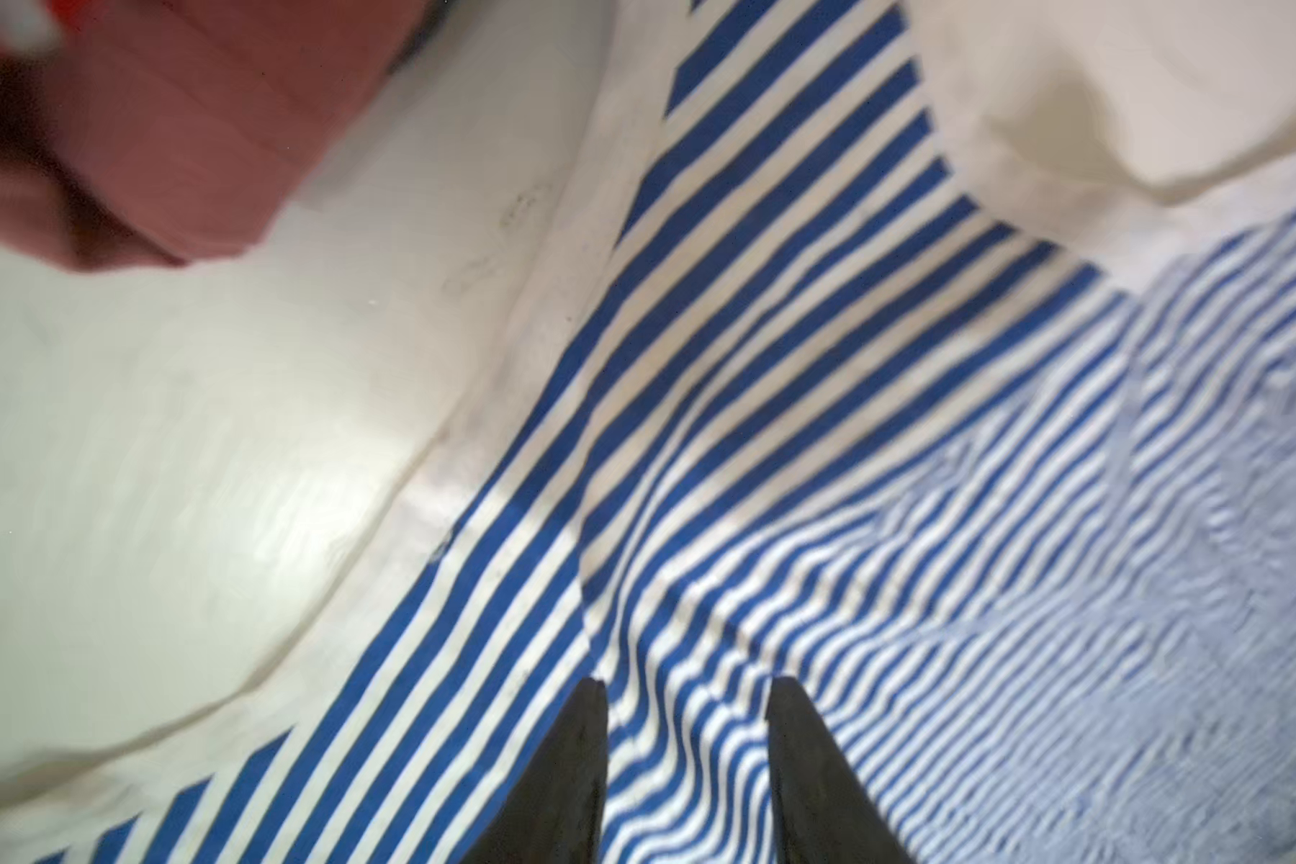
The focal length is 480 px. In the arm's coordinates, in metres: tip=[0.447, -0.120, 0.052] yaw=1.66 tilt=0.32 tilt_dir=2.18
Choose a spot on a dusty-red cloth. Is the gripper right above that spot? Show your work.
Dusty-red cloth: at (165, 130)
Going straight down, the gripper lands at: (653, 593)
Gap right in the image ≈ -0.060 m
Gap up in the image ≈ 0.092 m
Image right, in the arm's axes = (cos(yaw), sin(yaw)) = (cos(1.66), sin(1.66)) = (-0.089, 0.996)
Image up, in the arm's axes = (-sin(yaw), cos(yaw)) = (-0.996, -0.089)
Move = gap right × image right + gap up × image up = -0.060 × (-0.089, 0.996) + 0.092 × (-0.996, -0.089) = (-0.086, -0.068) m
New position = tip + move = (0.447, -0.120) + (-0.086, -0.068) = (0.361, -0.188) m
Distance to move = √((-0.086)² + (-0.068)²) = 0.110 m
Lined up (within 0.02 m)? 0.110 ≥ 0.02, so no
